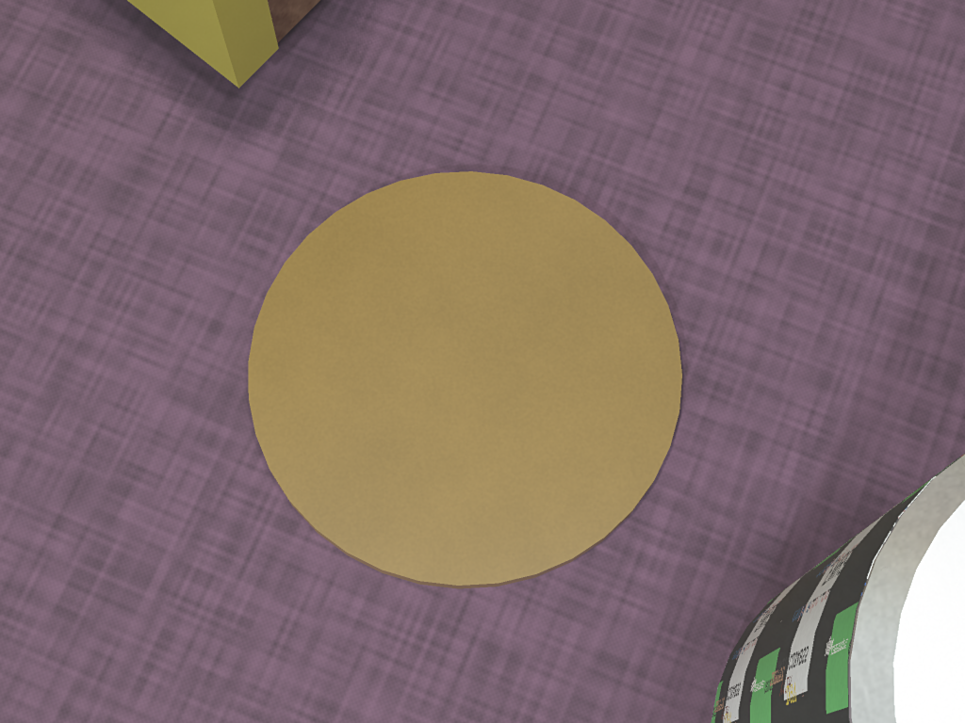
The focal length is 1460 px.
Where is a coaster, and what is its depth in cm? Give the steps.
Pixel: (465, 379)
Edge pixels: (270, 287), (657, 471)
Span in pixels = √((657 - 270)² + (471 - 287)²) = 429 px
Real span ≈ 8.6 cm
Depth = focal length · real span / span in pixels = 1460 · 8.6 / 429 = 29.3 cm
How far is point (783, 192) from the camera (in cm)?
30.7
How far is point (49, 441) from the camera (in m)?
0.29
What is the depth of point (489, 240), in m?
0.30
